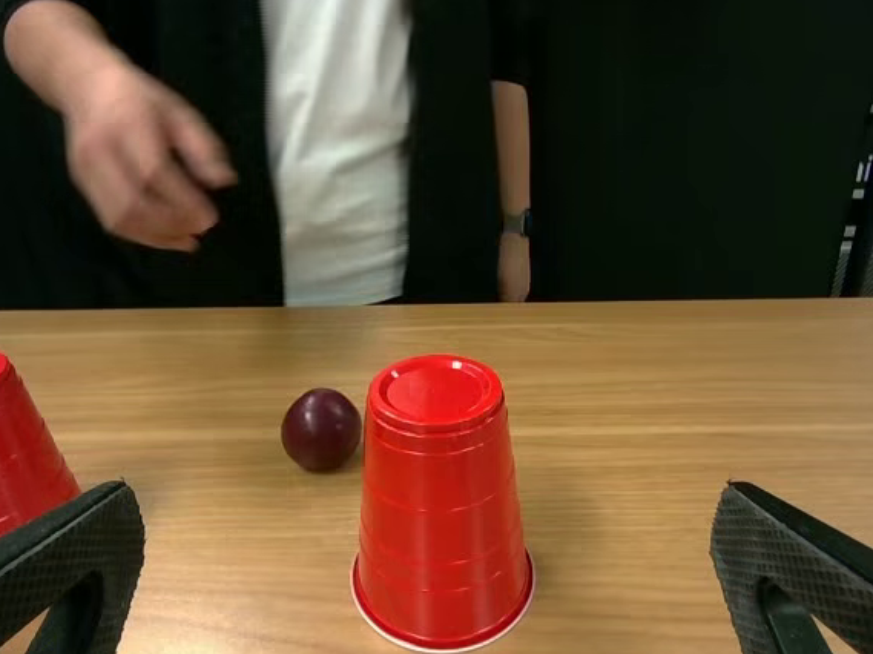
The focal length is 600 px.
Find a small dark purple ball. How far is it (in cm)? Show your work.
Pixel: (321, 432)
Endpoints: (293, 402), (352, 461)
Apparent size = √((352 - 293)² + (461 - 402)²) = 83 px
Physical size ≈ 5.5 cm
Distance from the camera = focal length × physical size / apparent size = 600 × 5.5 / 83 = 39.8 cm
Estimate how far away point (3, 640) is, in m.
0.066
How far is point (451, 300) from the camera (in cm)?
71.7
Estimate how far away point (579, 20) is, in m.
0.674
